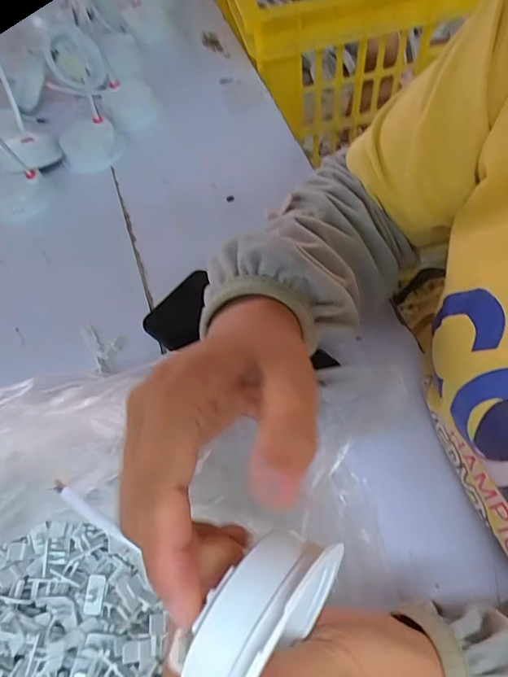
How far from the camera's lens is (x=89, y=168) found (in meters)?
0.515

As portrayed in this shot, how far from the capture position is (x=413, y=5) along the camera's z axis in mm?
551

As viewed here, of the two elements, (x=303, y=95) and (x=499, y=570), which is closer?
(x=499, y=570)

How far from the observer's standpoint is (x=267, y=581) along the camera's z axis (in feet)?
0.461

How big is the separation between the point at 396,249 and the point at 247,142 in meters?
0.243

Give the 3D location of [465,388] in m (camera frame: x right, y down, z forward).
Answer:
(0.115, 0.027, 0.253)

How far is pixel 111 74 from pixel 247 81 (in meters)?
0.165

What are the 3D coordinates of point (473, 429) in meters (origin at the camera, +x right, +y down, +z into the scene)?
(0.120, 0.050, 0.256)

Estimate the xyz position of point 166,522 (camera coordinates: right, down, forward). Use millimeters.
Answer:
(-26, 55, 140)

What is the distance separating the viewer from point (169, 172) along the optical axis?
1.608ft

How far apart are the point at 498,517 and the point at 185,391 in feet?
0.724

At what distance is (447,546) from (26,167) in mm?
509

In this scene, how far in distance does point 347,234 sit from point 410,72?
48.1 cm

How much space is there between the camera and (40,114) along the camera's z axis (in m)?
0.564

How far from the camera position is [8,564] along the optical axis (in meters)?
0.282

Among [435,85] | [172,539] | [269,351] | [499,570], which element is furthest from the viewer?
[499,570]

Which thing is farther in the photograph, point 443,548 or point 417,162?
point 443,548

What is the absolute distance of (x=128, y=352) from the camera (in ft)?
1.306

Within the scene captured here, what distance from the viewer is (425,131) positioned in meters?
0.264

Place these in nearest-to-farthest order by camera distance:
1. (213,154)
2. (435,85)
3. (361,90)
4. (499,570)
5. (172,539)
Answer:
(172,539) < (435,85) < (499,570) < (213,154) < (361,90)

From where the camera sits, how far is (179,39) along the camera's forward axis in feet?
1.989

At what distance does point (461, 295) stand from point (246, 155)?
31.3 cm

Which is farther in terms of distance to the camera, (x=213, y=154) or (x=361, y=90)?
(x=361, y=90)
